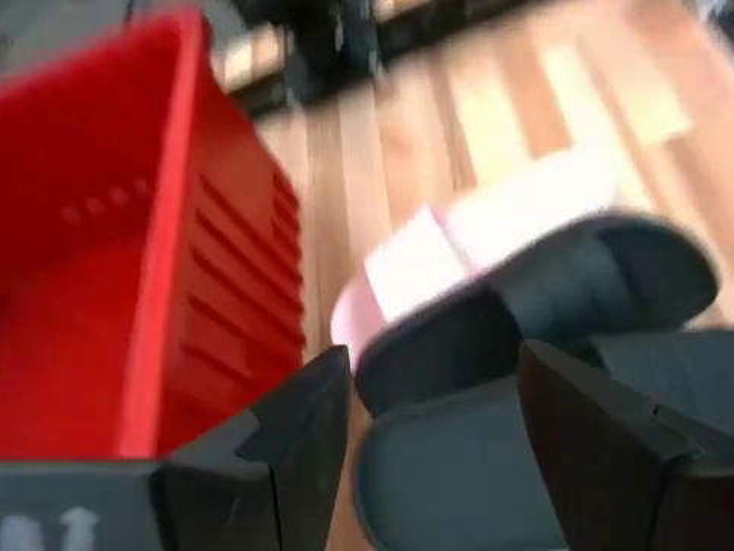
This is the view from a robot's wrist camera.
Do you think point (58,369) or point (600,524) is closer to the camera? Return JSON.
Answer: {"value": "point (600,524)"}
Is point (424,268) further back in the scene than point (120,199)? Return JSON.
Answer: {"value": false}
How far is point (120,199) from point (532,309)? Report lengths in meters. Return JSON.
Answer: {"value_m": 0.462}
If you stretched a string from point (2,107) straight to point (600,524), how long would it be? Report lengths in meters. Return JSON.
Answer: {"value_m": 0.545}
Point (347,294) from point (424,268), distance? Report lengths in meters. Return JSON.
Answer: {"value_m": 0.083}
Depth to point (532,309), please. Report lengths in meters. Return JSON.
Answer: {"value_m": 0.275}
Along the viewing direction, how far away is point (347,294)? Report lengths in meters. Return JSON.
Answer: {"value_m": 0.417}
